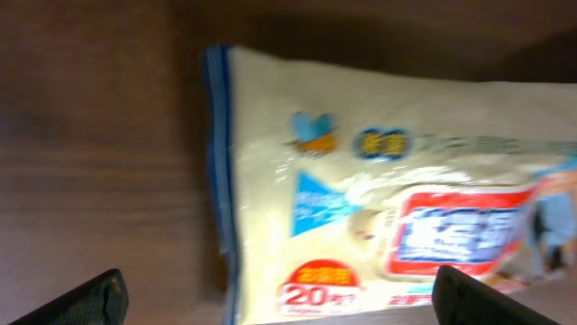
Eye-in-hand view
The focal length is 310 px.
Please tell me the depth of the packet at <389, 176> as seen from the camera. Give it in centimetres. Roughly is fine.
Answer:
Approximately 12cm
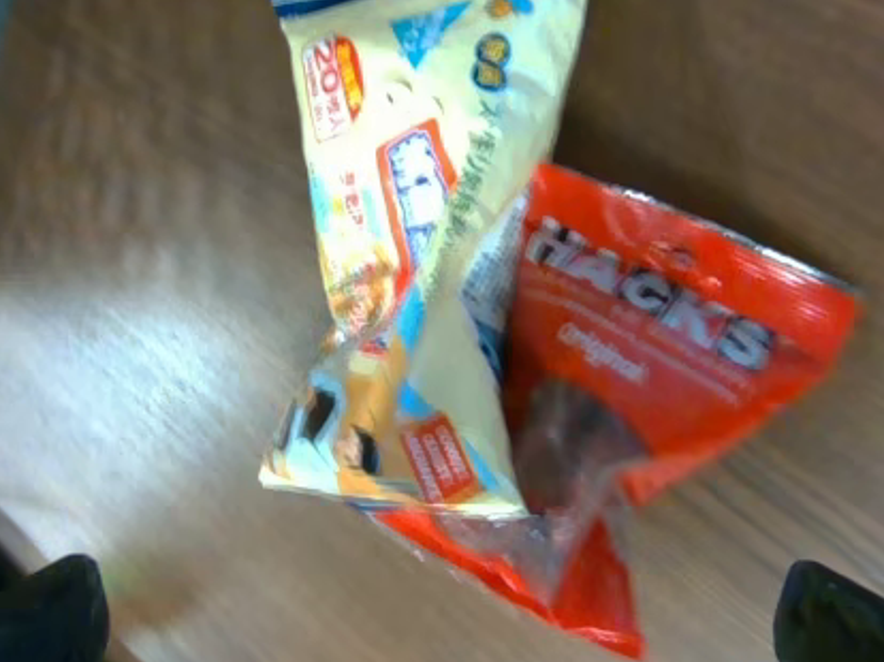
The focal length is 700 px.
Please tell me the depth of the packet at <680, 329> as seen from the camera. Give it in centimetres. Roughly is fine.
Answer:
Approximately 23cm
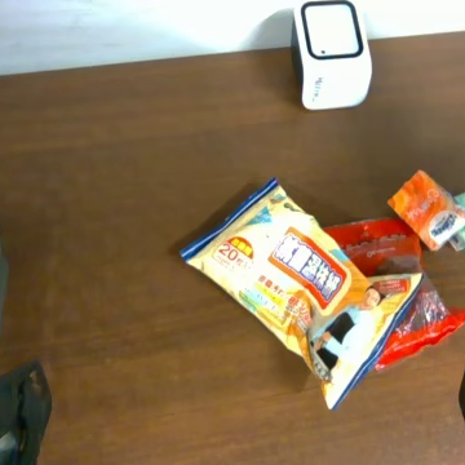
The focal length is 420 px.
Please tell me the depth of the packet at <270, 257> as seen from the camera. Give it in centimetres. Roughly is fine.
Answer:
Approximately 41cm
